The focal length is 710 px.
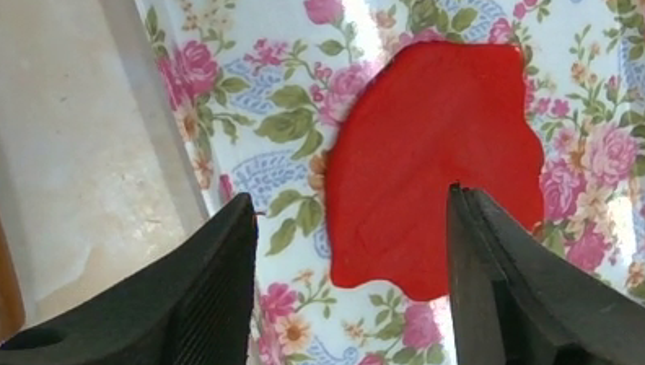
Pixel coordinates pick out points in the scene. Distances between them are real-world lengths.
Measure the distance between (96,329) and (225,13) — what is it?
176 millimetres

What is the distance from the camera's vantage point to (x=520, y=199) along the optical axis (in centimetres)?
31.4

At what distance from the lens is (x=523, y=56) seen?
0.292 m

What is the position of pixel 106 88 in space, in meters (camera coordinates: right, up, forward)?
(-0.071, 0.031, 0.234)

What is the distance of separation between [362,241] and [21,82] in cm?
13.8

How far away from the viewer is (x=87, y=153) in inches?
9.38

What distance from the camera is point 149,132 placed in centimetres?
24.4

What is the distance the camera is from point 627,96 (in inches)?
12.79

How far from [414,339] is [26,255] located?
16.4 centimetres

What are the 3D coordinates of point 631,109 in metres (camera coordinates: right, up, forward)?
(0.148, 0.035, 0.328)

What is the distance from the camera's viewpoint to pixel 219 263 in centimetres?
10.4

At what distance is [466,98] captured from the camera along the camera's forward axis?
28.3 cm

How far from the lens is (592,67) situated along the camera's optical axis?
311 mm

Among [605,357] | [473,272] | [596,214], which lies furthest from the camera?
[596,214]

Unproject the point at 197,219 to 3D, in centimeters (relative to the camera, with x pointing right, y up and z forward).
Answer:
(-4.5, -1.3, 26.0)

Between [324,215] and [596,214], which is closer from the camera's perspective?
[324,215]

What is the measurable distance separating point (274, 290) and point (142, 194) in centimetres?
6.6

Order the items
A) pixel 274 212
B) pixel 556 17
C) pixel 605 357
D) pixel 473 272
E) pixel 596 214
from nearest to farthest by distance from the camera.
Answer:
pixel 605 357, pixel 473 272, pixel 274 212, pixel 556 17, pixel 596 214

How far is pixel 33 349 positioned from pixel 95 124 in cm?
17.1

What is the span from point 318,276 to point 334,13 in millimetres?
104

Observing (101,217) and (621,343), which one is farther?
(101,217)

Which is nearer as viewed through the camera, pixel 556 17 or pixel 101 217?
pixel 101 217

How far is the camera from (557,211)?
328 millimetres
